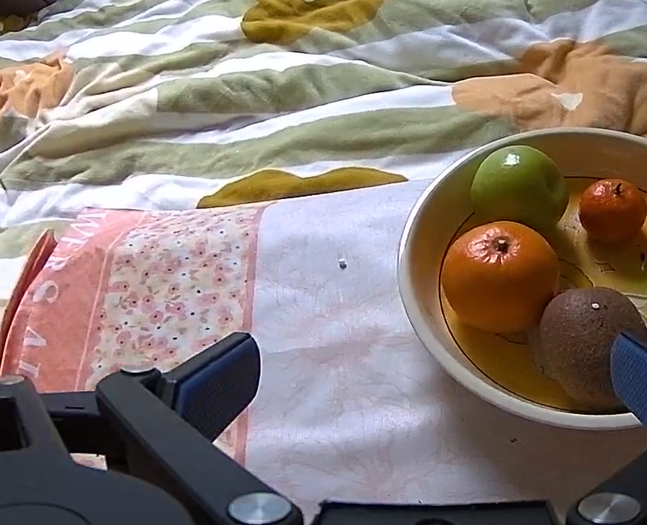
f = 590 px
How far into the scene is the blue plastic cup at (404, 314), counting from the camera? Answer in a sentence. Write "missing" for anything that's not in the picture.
missing
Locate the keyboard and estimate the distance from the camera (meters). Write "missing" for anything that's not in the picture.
missing
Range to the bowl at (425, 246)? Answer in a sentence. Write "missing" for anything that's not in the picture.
The camera's distance to the bowl at (425, 246) comes out to 0.322 meters.
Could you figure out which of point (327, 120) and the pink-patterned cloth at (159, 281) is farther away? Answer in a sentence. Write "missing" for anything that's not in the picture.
In terms of distance to the camera, between point (327, 120) and the pink-patterned cloth at (159, 281) the larger belongs to point (327, 120).
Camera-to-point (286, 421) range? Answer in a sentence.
Seen from the camera, point (286, 421) lies at a depth of 0.302 meters.
